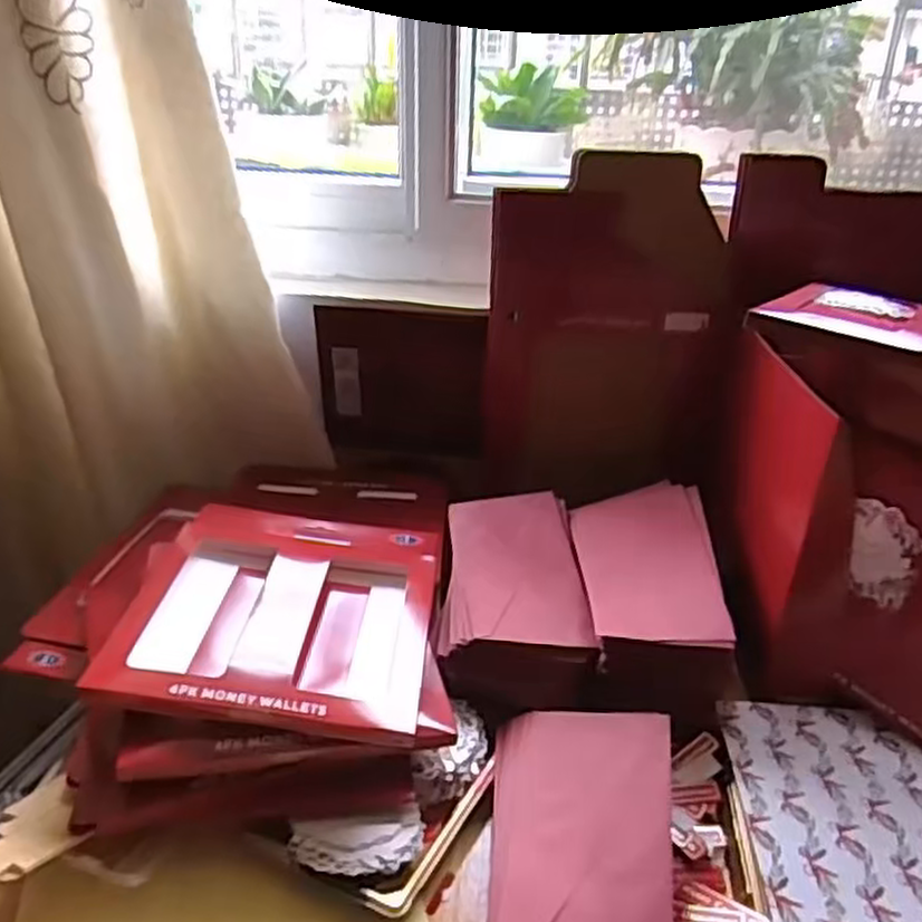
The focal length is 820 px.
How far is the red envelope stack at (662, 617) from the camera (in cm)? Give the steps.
Opposite edges: (659, 482), (699, 726)
True size ≈ 19.1 cm
Size in pixels = √((699 − 659)² + (726 − 482)²) = 247 px
Depth = focal length × true size ÷ size in pixels = 820 × 19.1 ÷ 247 = 63.4 cm
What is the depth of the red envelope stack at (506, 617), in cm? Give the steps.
Opposite edges: (515, 495), (515, 713)
True size ≈ 17.3 cm
Size in pixels = 713 − 495 = 218 px
Depth = focal length × true size ÷ size in pixels = 820 × 17.3 ÷ 218 = 65.1 cm
